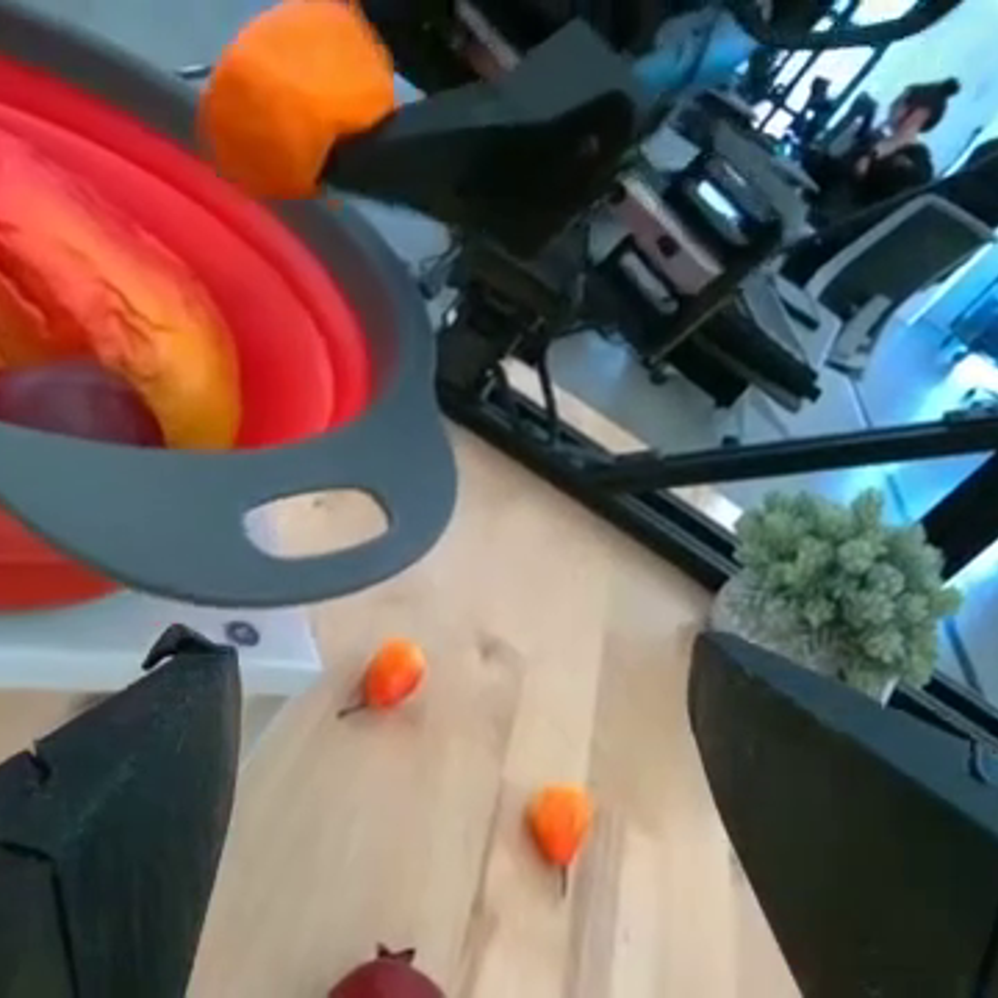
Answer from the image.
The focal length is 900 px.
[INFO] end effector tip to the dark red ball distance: 4.5 inches
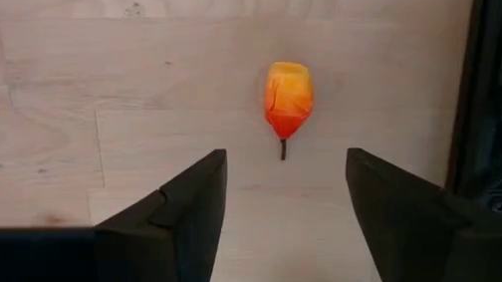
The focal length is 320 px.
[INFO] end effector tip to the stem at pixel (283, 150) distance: 2.4 inches
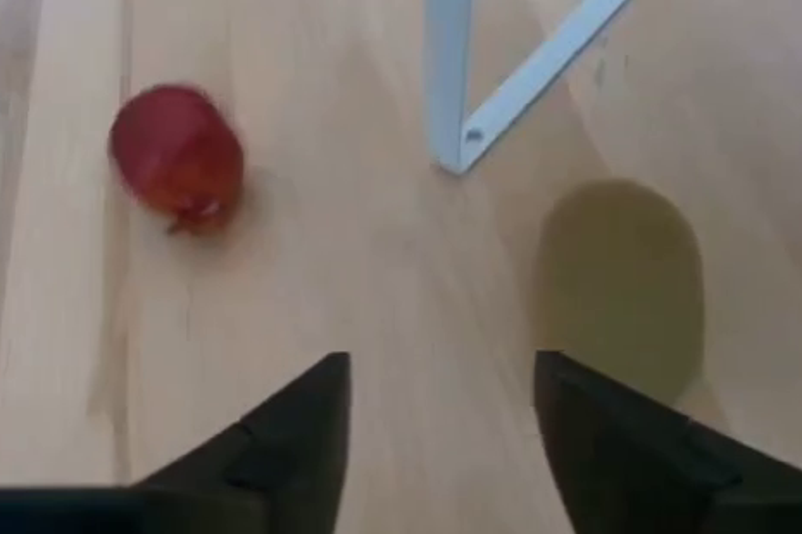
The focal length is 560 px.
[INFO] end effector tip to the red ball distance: 5.0 inches
